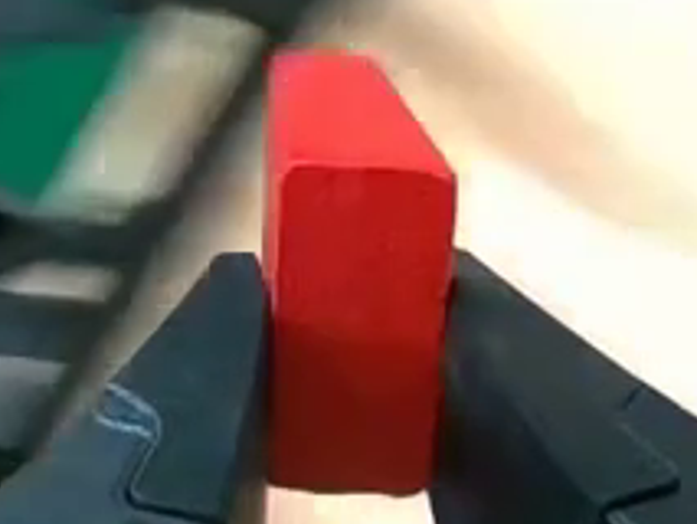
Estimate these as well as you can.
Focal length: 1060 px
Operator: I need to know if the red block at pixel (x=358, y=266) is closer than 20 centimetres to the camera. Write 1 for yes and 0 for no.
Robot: 1
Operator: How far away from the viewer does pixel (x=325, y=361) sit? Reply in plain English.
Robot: Relative to the camera, pixel (x=325, y=361) sits at a depth of 9.3 centimetres.
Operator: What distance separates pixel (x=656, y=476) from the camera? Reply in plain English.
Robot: Pixel (x=656, y=476) is at a depth of 6.8 centimetres.
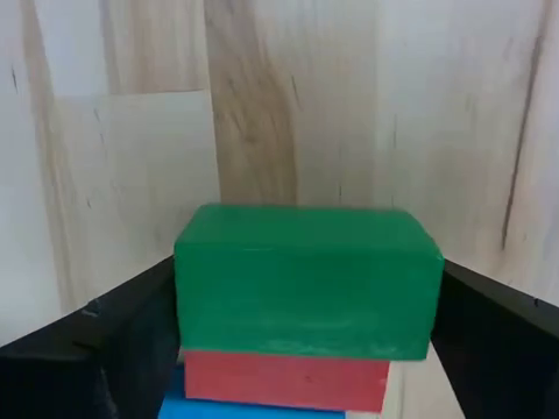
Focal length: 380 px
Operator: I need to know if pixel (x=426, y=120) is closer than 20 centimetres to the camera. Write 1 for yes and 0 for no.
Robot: 1
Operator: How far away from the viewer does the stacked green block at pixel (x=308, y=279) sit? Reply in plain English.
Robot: Relative to the camera, the stacked green block at pixel (x=308, y=279) sits at a depth of 8.6 centimetres.
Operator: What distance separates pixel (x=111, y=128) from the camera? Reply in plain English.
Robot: Pixel (x=111, y=128) is at a depth of 10.6 centimetres.
